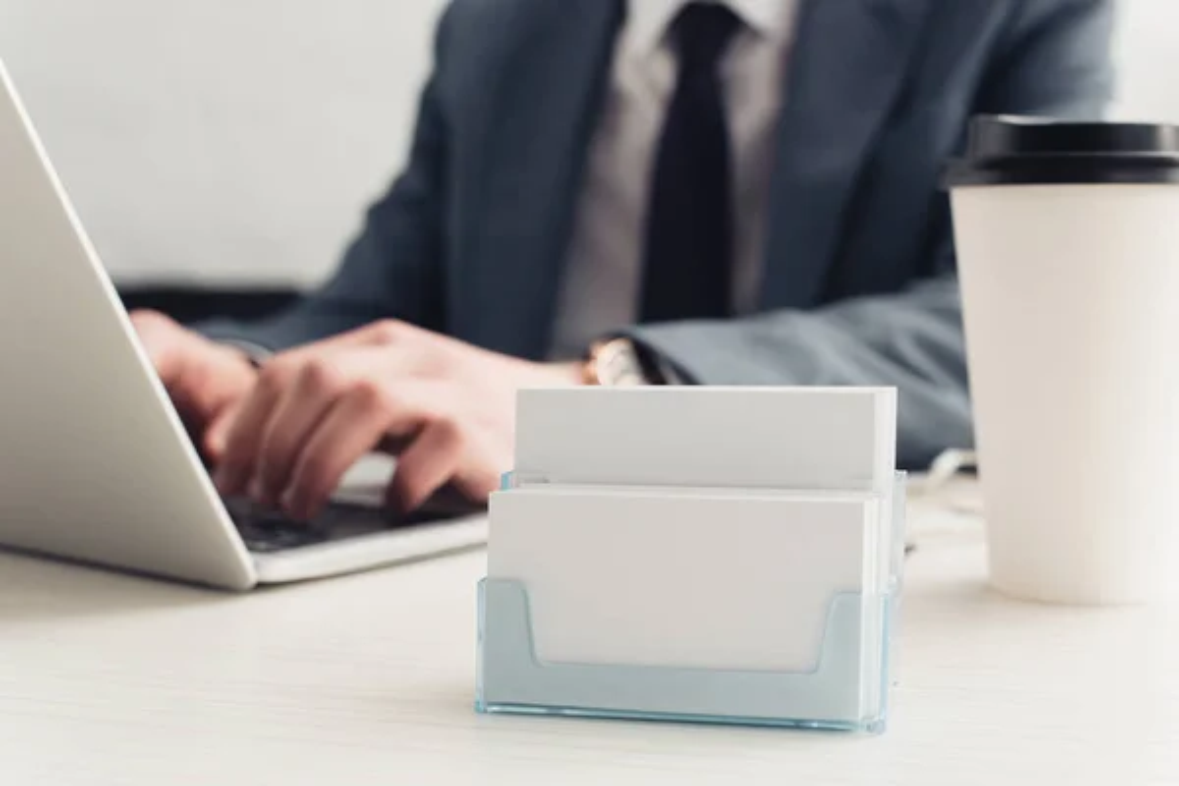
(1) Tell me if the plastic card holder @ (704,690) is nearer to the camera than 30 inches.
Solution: yes
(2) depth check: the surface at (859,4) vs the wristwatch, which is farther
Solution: surface at (859,4)
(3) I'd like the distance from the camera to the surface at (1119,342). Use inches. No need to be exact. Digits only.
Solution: 25
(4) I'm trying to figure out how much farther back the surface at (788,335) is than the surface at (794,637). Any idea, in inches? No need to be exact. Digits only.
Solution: 17
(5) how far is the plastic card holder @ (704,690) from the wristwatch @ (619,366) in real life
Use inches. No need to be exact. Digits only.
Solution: 15
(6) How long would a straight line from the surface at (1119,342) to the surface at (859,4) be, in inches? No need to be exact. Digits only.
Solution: 25
